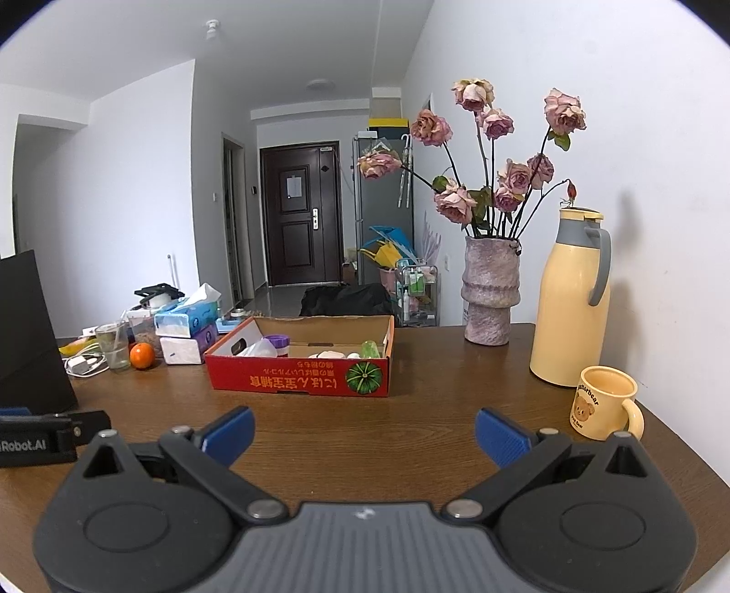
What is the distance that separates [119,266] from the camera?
267.4 centimetres

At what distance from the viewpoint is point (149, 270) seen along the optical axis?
107.23 inches

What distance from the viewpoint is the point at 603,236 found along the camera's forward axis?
1.379 ft

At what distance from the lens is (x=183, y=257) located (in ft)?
8.960

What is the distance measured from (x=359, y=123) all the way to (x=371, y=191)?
6.800 ft

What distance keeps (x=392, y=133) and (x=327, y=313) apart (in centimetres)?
223.3

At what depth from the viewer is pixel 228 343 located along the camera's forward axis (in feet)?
2.146

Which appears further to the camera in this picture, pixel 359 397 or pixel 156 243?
pixel 156 243

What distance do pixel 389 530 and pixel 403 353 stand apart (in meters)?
0.685

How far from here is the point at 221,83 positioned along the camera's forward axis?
2.816 meters

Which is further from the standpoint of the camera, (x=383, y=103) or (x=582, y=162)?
(x=383, y=103)

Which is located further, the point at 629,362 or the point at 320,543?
the point at 629,362

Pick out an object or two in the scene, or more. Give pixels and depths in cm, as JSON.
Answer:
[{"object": "yellow thermos", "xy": [573, 301], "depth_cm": 50.2}, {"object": "yellow bear mug", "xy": [605, 402], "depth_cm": 37.4}, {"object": "purple-capped jar", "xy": [277, 343], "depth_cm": 64.3}, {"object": "red cardboard box", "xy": [299, 379], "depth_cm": 56.1}]

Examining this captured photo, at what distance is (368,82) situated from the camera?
337.9cm

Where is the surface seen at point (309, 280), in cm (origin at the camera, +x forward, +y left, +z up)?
(513.9, 87.5, 75.8)

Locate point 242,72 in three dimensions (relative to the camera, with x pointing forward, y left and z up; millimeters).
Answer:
(2747, 1366, 2820)

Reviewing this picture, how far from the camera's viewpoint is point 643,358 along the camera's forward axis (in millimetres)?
511

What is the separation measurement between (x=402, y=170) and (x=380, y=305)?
1869mm
